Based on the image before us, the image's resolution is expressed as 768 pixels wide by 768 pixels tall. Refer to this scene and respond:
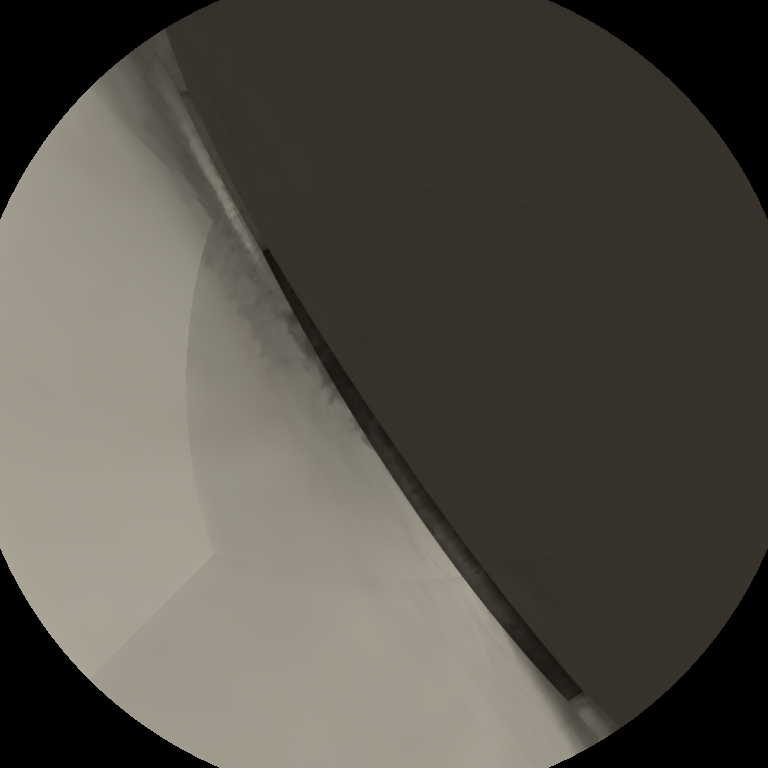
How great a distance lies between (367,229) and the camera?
5.20 inches

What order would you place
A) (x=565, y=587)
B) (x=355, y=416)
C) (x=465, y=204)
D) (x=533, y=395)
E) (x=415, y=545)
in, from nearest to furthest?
(x=465, y=204), (x=533, y=395), (x=565, y=587), (x=415, y=545), (x=355, y=416)

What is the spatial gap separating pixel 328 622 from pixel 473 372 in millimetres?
246

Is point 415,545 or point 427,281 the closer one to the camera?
point 427,281

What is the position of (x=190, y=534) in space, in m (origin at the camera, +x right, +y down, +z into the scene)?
(-0.124, 0.096, 0.106)

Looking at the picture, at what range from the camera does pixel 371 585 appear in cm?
29.0

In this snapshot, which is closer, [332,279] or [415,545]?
[332,279]

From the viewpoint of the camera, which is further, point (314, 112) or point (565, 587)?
point (565, 587)

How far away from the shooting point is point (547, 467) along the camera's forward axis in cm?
10.3

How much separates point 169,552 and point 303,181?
293 mm

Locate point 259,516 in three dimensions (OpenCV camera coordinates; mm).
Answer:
(-118, 125, 195)

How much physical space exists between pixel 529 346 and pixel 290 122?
213 millimetres

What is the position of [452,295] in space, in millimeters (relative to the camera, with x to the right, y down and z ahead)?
(30, -39, 102)

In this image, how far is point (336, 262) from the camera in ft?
0.811

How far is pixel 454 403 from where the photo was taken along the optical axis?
0.599ft

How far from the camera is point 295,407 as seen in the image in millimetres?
596

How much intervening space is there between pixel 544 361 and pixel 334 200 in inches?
6.54

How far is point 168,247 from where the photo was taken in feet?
0.857

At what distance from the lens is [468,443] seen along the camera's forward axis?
206 mm

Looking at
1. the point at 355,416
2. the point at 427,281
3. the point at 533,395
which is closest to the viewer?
the point at 533,395

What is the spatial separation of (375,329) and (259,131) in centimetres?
29.6

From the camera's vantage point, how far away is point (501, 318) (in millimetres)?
82

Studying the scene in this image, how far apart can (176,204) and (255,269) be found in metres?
1.316
